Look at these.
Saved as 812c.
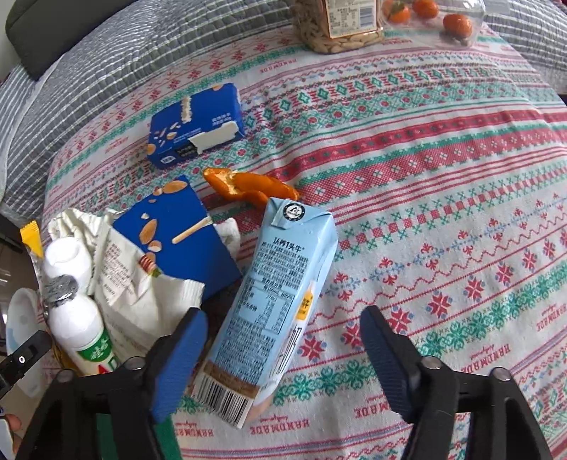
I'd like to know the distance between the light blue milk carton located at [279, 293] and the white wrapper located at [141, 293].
0.077 m

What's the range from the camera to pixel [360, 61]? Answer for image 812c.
0.216 m

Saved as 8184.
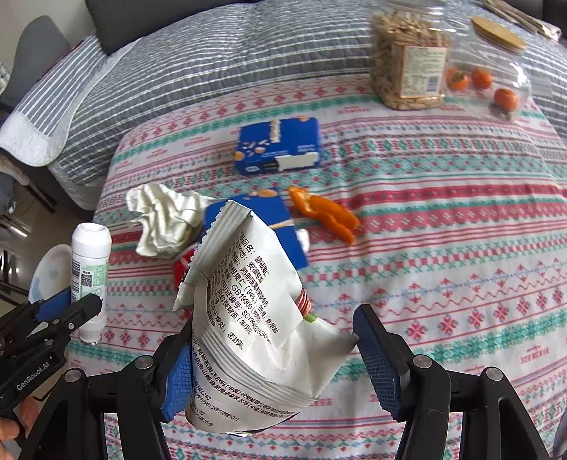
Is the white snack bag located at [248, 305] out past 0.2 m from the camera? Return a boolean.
false

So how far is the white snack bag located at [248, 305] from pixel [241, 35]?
0.576 m

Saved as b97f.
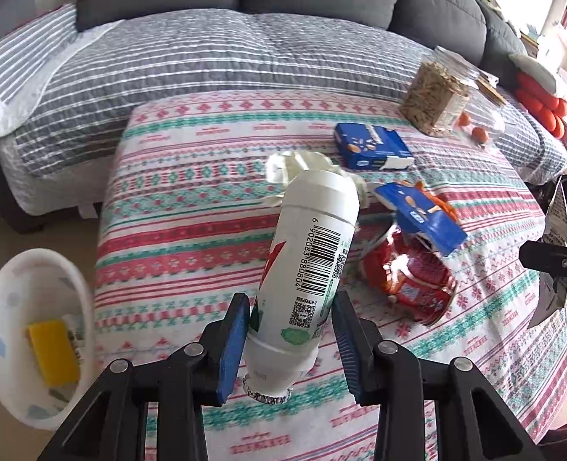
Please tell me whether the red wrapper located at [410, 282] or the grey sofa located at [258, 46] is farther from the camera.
the grey sofa

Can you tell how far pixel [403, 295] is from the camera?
0.177 m

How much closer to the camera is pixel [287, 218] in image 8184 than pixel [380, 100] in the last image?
0.206 m

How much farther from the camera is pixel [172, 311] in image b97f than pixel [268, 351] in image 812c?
0.064 m

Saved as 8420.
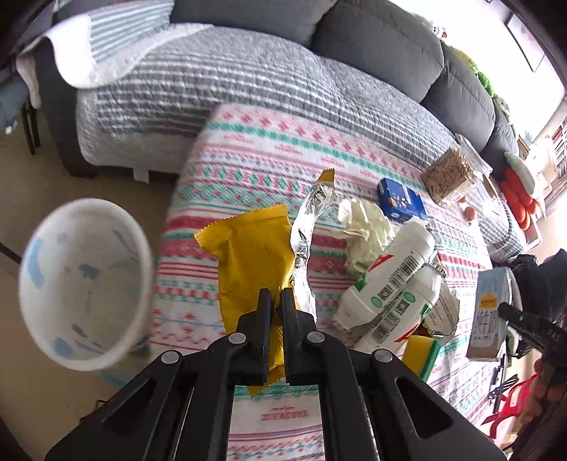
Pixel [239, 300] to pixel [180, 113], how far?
0.381 m

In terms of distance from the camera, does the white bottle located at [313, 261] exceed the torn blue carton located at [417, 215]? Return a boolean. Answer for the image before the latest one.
false

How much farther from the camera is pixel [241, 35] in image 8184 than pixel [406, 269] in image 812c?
0.274 m

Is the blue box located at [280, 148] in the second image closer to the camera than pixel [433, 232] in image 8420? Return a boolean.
true

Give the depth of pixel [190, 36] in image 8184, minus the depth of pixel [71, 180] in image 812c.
0.180 m

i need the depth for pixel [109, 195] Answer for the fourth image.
0.495 m

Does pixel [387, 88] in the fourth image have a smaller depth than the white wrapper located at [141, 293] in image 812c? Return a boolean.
false

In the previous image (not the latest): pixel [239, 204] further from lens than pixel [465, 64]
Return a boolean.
false

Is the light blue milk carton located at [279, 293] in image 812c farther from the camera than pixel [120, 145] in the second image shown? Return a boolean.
false

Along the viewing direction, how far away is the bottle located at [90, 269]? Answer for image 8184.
0.164 m

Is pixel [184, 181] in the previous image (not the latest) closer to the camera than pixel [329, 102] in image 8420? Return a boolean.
true

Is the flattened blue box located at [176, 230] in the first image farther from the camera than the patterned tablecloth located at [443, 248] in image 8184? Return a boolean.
false

